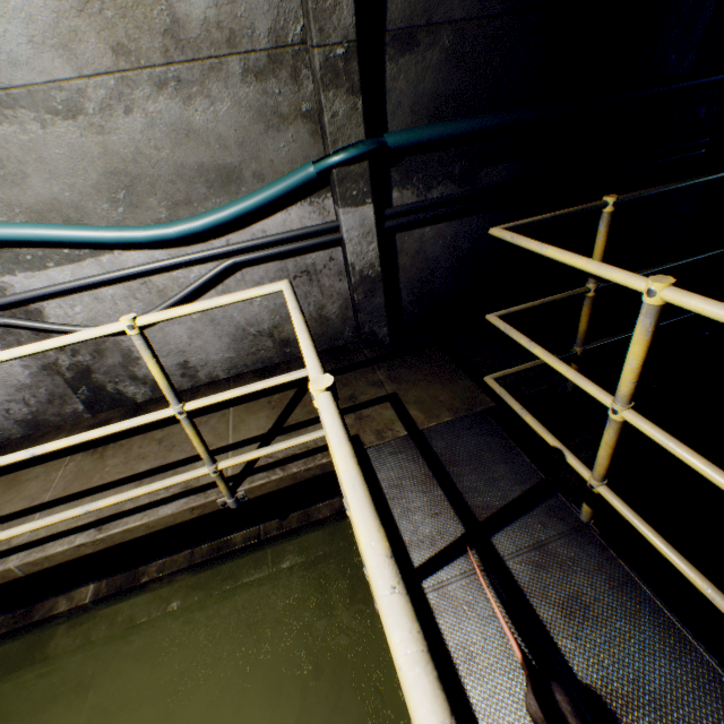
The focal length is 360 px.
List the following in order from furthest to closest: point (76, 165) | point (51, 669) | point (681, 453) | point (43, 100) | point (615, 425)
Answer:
point (51, 669), point (76, 165), point (43, 100), point (615, 425), point (681, 453)

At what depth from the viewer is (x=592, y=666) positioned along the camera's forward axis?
1.36 metres

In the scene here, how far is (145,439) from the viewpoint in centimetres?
284

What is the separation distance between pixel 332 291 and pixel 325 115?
1330 millimetres

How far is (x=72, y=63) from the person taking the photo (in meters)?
2.02

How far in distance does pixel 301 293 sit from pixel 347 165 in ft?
3.61

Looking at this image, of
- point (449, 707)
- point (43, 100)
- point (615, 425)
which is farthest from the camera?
point (43, 100)

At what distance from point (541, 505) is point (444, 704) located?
1759 mm

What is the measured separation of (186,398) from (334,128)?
247cm

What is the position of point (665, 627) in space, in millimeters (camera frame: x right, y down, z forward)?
(1195, 1043, 1424)

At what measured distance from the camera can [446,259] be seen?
11.3ft

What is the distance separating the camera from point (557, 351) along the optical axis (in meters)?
2.96

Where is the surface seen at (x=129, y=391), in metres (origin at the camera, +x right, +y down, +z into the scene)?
(-2.07, 0.27, 3.22)

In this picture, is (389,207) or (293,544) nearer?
(293,544)

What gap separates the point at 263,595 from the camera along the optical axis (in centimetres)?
270

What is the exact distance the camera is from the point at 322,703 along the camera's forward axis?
2.14 metres

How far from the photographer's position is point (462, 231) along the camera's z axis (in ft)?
10.9

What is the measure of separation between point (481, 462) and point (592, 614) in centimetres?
86

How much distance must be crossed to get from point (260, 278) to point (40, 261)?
4.89 ft

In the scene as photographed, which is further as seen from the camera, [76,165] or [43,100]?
[76,165]

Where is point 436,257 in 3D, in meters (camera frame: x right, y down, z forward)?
(0.70, -0.98, 3.40)

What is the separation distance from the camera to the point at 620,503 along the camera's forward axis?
1560mm

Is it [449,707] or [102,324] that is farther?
[102,324]
